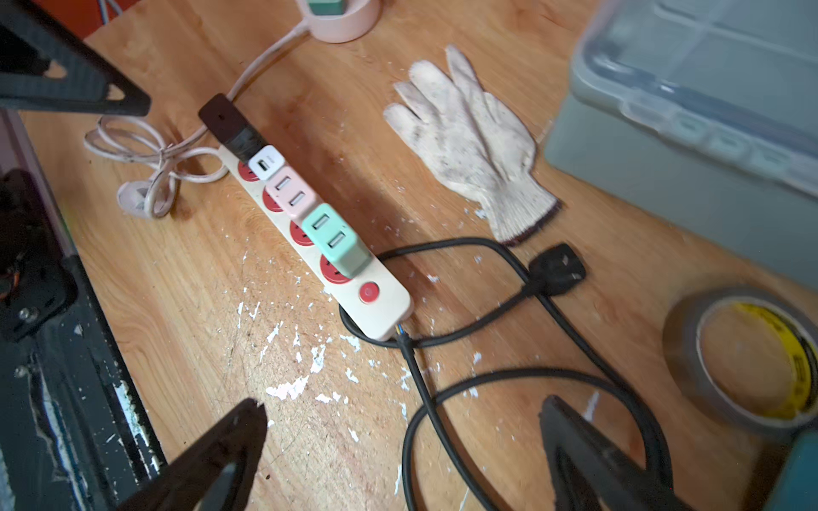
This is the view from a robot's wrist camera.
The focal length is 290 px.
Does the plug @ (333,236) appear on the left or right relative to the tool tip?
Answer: Left
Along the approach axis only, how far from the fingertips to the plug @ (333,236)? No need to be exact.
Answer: 11cm
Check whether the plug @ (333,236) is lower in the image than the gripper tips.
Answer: No
